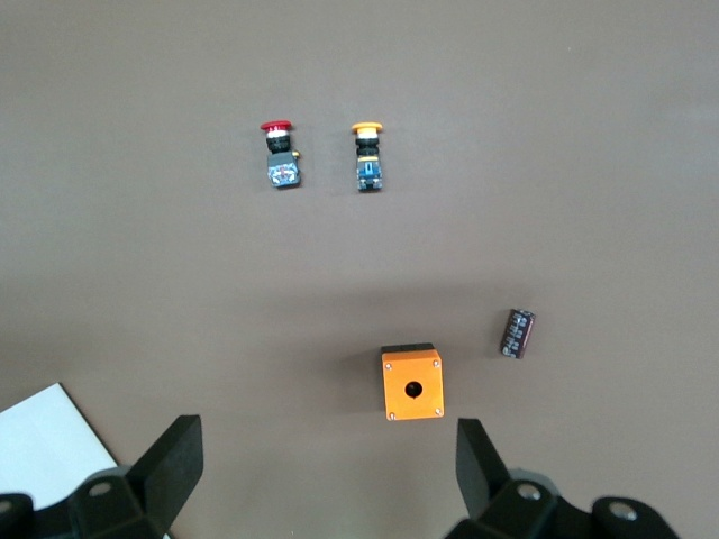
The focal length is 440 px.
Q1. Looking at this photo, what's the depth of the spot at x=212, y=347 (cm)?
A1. 59.9 cm

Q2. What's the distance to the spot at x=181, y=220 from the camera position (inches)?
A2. 22.6 in

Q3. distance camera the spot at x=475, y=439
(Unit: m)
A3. 0.130 m

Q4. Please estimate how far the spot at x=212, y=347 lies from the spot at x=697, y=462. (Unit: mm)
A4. 712 mm

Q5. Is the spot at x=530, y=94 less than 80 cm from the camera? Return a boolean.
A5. True

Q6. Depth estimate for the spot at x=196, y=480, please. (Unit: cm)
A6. 14.7 cm

